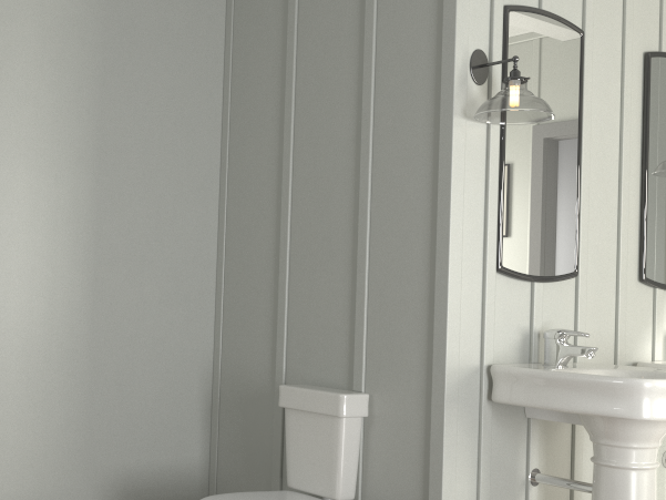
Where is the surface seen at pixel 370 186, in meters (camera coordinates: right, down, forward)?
(0.12, -0.21, 3.23)

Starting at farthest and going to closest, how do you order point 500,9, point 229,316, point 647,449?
point 229,316
point 500,9
point 647,449

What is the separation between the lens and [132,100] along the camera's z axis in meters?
3.58

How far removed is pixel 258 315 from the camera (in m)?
3.63

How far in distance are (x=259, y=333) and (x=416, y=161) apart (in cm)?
94

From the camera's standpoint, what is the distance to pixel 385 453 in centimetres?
312

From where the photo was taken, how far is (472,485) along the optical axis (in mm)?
3031

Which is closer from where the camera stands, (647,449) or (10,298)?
(647,449)

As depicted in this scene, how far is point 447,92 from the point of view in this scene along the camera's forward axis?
9.86ft

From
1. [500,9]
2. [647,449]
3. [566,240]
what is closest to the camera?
[647,449]

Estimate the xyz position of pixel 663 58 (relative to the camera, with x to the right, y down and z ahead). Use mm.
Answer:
(1207, -704, 3765)

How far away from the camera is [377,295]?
10.4ft

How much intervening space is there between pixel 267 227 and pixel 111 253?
582 millimetres

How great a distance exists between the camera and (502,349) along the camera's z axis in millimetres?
3136

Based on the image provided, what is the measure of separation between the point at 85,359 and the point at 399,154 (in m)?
1.32

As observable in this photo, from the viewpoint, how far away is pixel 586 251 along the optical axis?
11.2 ft

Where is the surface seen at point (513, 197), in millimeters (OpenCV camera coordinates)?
(563, -163, 3157)

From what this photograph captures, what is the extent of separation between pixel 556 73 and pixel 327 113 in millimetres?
763

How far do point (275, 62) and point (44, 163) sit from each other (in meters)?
0.93

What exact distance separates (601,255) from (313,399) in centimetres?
114

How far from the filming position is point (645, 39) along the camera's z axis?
3.72m

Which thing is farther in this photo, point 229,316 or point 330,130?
point 229,316

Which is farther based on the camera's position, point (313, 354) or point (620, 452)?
point (313, 354)
